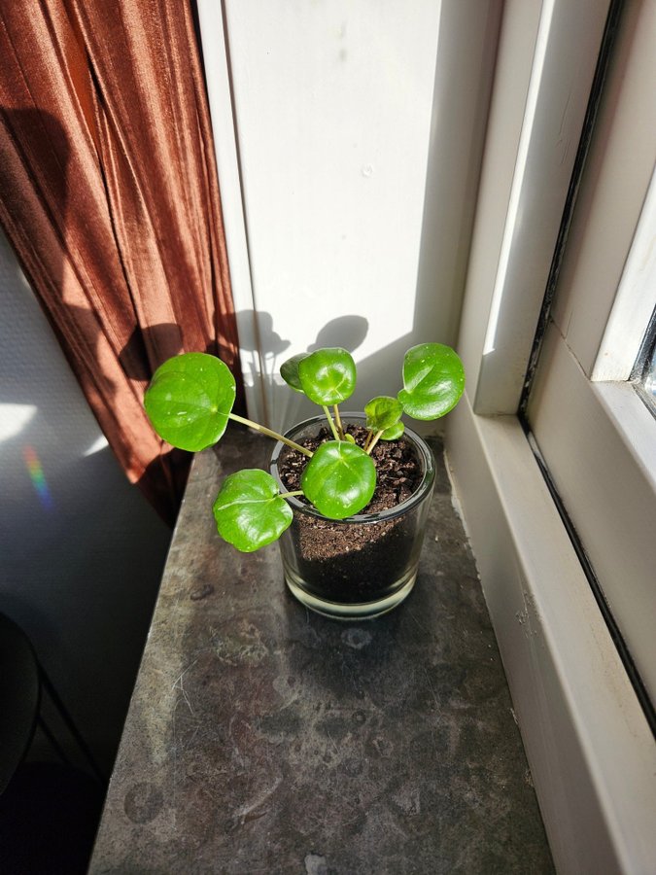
Input: I need the actual distance from the glass cup planter at pixel (355, 543) to the round green leaf at pixel (190, 400), not the on-screen one. [inches] Answer in JSON.
Output: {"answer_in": 4.3}
Input: farther from camera: the pilea peperomioides plant at pixel (330, 466) than the spot at pixel (487, 89)? Answer in JSON.
Output: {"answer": false}
Input: What is the depth value of the spot at pixel (190, 171)? [inches] Answer in JSON.
Output: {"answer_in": 15.9}
Input: What's the camera's distance to the spot at pixel (432, 303)? [inches] Answer in JSON.
Output: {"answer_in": 18.2}
Input: How far into the scene is the round green leaf at pixel (190, 400), counting from the camera? [inches] Answer in JSON.
Output: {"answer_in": 13.7}
Input: What is the direct line distance between the spot at pixel (487, 89) and the pilea peperomioides plant at pixel (330, 466)? [inches] Answer in JSON.
Output: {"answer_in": 8.6}
Input: Is the glass cup planter at pixel (355, 543) nearer than 7.8 inches to the camera or not? Answer in JSON.
Output: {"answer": false}
Input: Next, the distance between the spot at pixel (195, 650) and the spot at pixel (190, 171). [inches] Answer in JSON.
Output: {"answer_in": 10.4}
